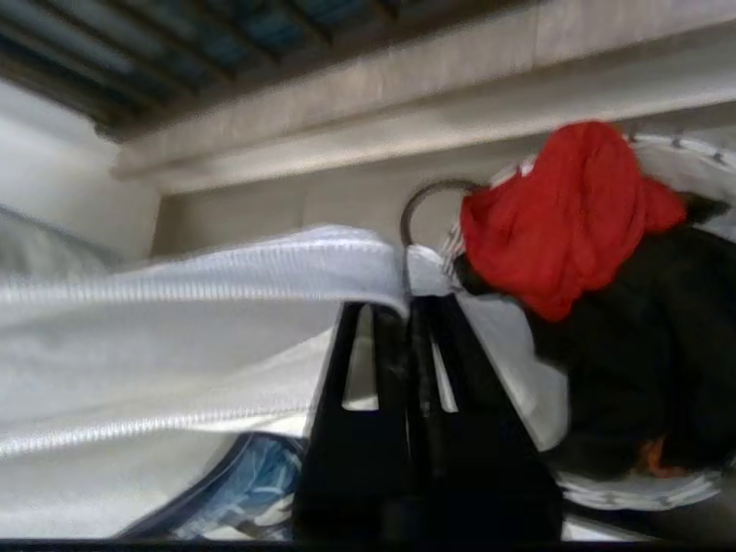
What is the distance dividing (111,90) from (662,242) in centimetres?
123.8

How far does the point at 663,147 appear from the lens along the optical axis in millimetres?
495

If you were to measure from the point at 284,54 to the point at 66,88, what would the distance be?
71.2 centimetres

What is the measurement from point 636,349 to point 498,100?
0.458m

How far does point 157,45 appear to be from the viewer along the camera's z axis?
0.982 meters

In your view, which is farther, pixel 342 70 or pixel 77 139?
pixel 77 139

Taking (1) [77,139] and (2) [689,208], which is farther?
(1) [77,139]

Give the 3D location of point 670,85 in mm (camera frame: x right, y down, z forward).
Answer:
(423, -266, 705)

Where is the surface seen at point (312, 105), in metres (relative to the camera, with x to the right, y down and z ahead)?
(-0.103, -0.315, 0.921)

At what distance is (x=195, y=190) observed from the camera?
1540 mm

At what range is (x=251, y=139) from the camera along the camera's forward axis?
3.393 ft

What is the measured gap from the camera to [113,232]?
61.10 inches

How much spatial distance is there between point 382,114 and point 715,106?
49.5cm

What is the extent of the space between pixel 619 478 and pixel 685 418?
0.089 metres

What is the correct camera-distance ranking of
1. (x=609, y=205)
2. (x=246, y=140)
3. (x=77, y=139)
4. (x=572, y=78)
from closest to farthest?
(x=609, y=205) < (x=572, y=78) < (x=246, y=140) < (x=77, y=139)

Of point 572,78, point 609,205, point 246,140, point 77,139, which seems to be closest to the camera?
point 609,205

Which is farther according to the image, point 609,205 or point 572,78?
point 572,78

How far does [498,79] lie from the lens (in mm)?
704

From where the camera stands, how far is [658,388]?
0.480 meters

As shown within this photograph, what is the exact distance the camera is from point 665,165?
1.726 feet

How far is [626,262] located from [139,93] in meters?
1.140

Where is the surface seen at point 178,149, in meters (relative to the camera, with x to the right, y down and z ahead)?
(-0.466, -0.309, 1.212)

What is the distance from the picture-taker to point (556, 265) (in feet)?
1.673
